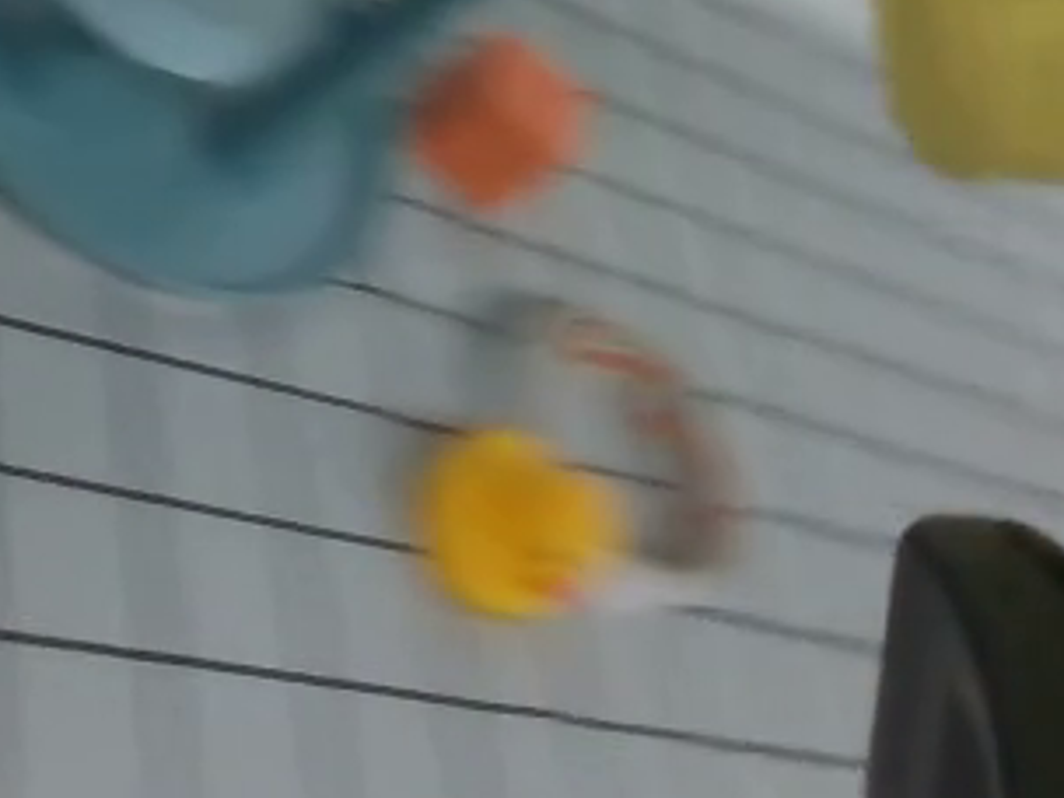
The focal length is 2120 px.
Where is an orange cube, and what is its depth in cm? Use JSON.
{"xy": [502, 110], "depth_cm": 59.9}
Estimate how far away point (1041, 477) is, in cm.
77.6
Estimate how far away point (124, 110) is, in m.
0.530
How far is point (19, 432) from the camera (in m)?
0.453
